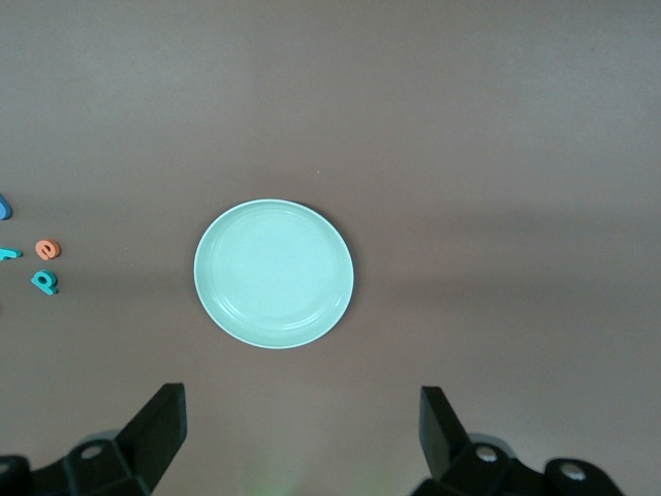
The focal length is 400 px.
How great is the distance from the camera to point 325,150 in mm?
475

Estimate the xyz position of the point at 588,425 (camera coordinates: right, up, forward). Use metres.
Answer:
(0.372, -0.256, 0.576)

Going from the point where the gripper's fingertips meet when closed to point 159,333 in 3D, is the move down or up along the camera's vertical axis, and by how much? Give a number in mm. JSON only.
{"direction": "down", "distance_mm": 57}

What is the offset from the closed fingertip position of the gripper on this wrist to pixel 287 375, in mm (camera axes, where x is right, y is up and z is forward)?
(-54, -119, 403)

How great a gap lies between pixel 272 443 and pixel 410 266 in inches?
13.61

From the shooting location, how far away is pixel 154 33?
1.450 ft

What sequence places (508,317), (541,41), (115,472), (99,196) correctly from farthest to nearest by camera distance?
(508,317), (99,196), (541,41), (115,472)

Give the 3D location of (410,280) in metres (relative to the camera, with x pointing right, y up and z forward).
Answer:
(0.100, -0.040, 0.520)

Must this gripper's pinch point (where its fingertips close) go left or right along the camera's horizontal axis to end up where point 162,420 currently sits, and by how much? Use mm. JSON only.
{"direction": "left", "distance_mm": 45}

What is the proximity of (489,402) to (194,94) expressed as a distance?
1.852ft

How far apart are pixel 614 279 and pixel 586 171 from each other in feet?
0.49

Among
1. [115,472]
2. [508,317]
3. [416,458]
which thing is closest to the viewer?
[115,472]

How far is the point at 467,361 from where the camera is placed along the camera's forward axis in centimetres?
55.2

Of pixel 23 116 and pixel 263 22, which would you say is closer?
pixel 263 22

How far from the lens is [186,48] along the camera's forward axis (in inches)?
17.53

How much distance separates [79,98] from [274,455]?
0.55 meters

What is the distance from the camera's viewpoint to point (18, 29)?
0.45m

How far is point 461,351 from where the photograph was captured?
54.8cm

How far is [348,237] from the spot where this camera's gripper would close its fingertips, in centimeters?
35.1

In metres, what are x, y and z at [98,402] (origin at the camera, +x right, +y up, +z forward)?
(-0.350, -0.228, 0.591)

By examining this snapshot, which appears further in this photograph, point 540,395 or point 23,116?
point 540,395

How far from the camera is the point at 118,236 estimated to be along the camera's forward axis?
0.51 meters

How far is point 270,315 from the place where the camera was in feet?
1.75

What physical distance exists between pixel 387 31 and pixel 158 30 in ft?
0.83

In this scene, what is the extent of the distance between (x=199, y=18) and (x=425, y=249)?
373 mm

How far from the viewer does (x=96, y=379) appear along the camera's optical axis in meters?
0.58

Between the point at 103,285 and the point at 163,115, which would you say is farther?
the point at 103,285
